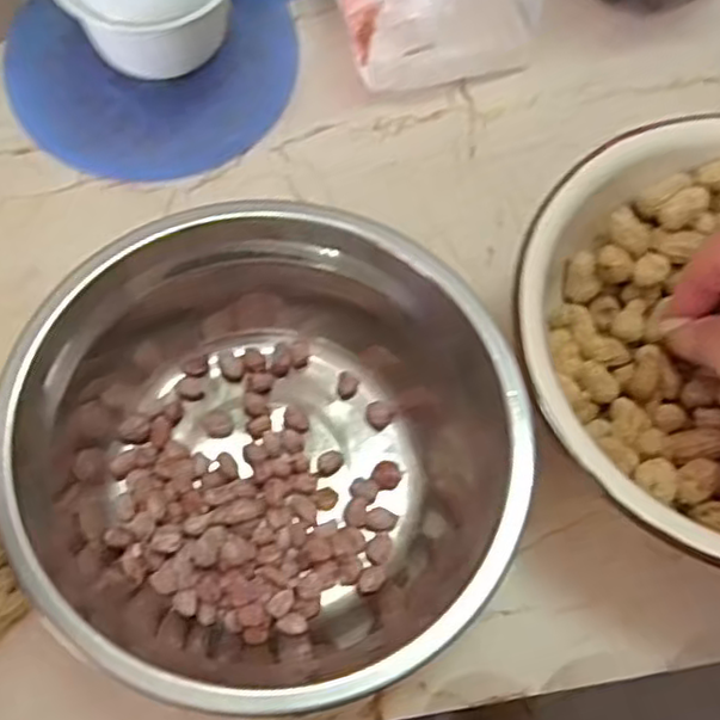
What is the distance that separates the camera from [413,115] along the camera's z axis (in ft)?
1.432

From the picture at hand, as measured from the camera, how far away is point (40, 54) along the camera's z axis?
43.1 cm

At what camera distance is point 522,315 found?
1.040 feet

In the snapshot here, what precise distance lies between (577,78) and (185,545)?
32.1cm

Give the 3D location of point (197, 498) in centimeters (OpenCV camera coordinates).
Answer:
(-6.9, 5.9, 32.6)

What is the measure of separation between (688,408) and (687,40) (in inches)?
9.35

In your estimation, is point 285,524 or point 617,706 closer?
point 285,524

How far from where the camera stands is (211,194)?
0.407 meters

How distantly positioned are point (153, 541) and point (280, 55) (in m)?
0.271

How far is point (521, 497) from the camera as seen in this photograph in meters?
0.284

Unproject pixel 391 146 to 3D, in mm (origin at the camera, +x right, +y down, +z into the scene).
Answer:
(14, -108, 427)

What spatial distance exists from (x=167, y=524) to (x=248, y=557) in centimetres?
3.8

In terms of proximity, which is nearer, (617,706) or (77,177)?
(77,177)

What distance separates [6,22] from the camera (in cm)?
43.2

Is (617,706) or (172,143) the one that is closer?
(172,143)

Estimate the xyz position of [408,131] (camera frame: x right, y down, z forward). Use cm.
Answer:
(2.3, -11.6, 43.1)

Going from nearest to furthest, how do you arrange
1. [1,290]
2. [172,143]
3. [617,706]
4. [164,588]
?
[164,588]
[1,290]
[172,143]
[617,706]

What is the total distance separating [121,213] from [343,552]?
0.671 ft

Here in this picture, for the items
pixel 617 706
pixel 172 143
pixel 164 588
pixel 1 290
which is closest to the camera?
pixel 164 588

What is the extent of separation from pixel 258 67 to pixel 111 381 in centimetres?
18.8

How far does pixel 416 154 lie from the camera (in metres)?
0.425

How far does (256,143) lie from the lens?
423 mm

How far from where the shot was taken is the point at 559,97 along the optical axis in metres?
0.445
